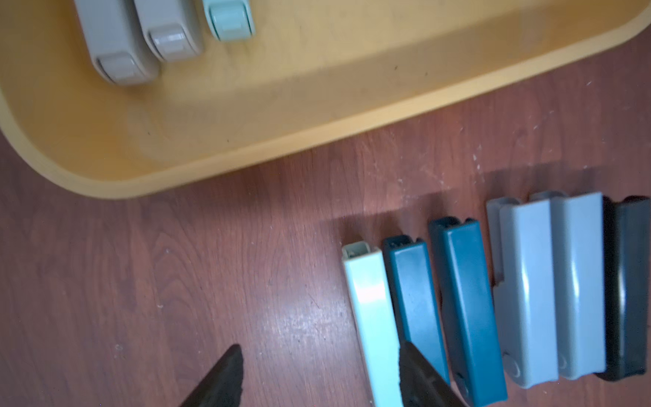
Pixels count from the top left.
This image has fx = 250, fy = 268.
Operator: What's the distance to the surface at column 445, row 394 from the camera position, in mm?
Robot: about 66mm
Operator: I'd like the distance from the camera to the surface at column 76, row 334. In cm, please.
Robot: about 19cm
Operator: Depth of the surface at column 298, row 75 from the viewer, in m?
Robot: about 0.19m
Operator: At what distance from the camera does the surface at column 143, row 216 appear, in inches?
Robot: about 7in
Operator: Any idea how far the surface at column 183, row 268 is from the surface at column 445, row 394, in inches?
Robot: about 8in
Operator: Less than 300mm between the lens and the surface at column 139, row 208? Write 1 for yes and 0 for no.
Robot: 1
